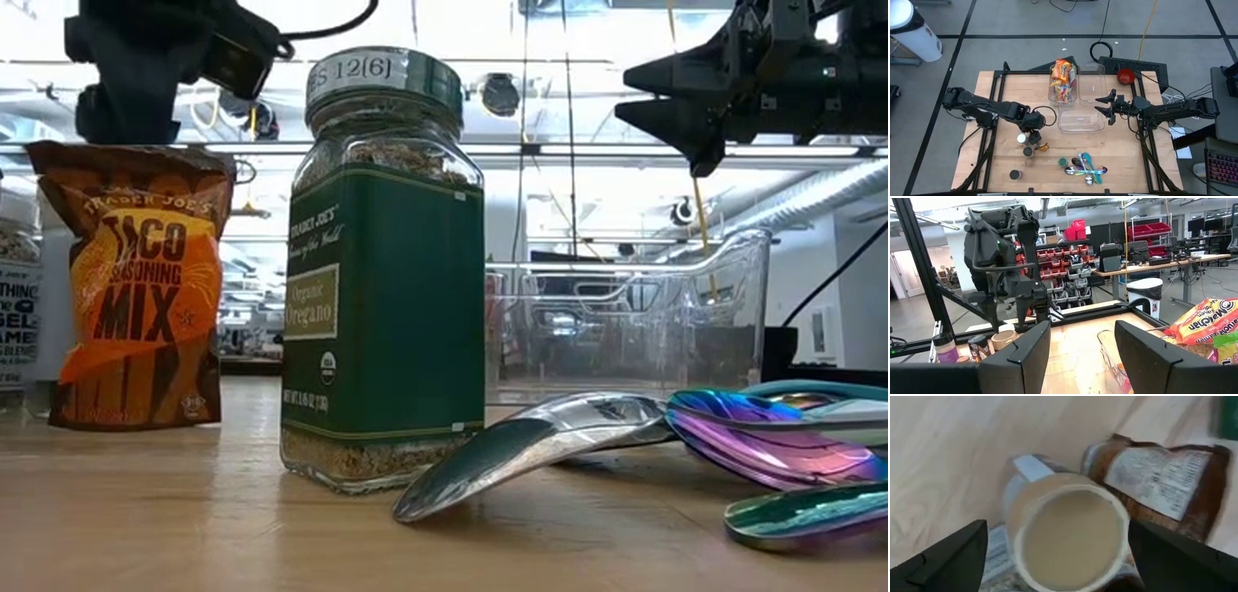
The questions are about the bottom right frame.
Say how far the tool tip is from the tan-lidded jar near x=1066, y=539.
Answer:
1.1cm
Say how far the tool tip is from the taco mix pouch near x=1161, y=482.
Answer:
7.6cm
